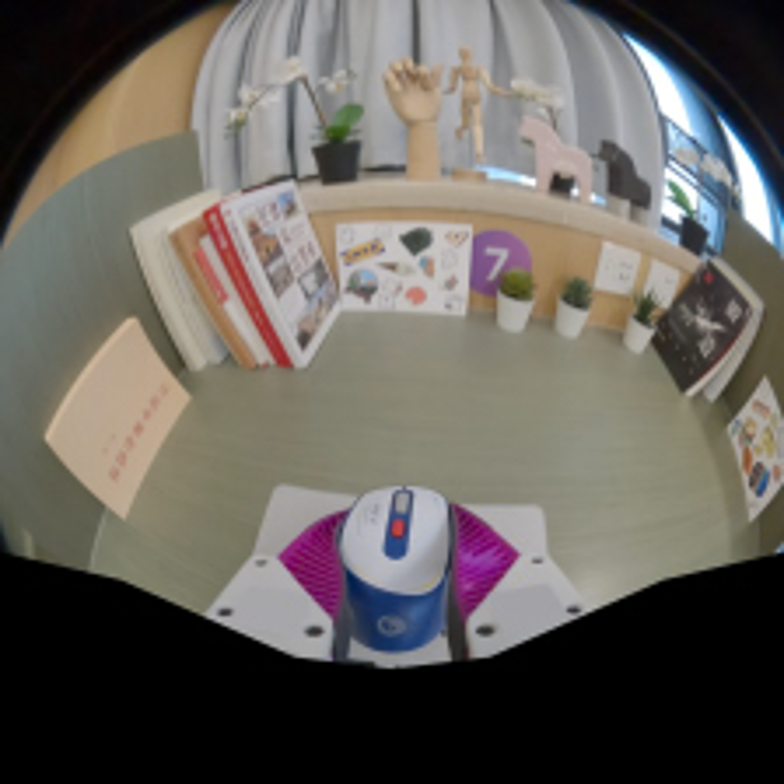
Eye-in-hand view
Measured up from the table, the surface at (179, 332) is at 7 centimeters.
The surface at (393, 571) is 14 centimeters above the table.
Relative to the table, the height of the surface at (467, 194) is 20 centimeters.
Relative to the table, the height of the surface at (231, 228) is 21 centimeters.
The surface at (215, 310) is 10 centimeters above the table.
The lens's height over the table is 26 centimeters.
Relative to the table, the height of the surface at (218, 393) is 0 centimeters.
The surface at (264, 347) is 3 centimeters above the table.
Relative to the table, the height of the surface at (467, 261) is 9 centimeters.
